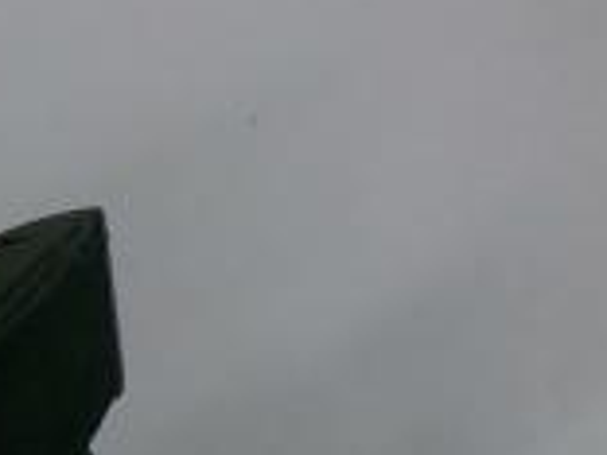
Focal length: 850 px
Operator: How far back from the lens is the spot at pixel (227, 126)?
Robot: That's 9.1 in.
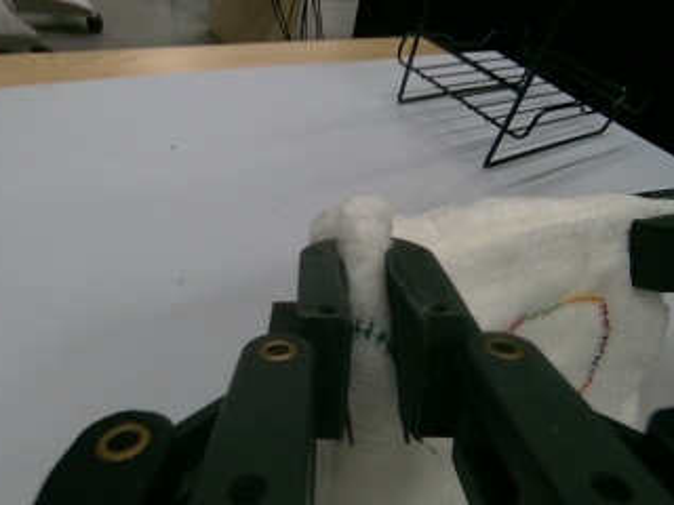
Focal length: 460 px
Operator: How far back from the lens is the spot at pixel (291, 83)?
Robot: That's 15.7 in.
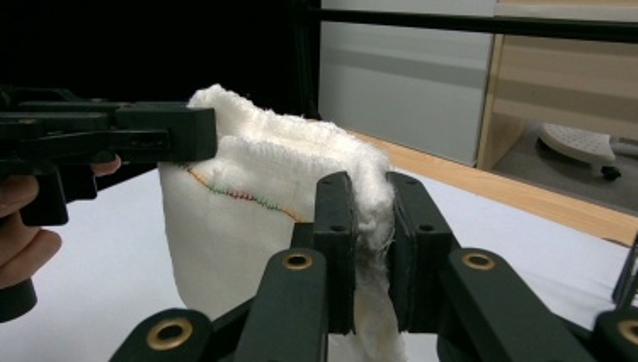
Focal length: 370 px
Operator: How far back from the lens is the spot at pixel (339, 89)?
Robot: That's 72.7 in.
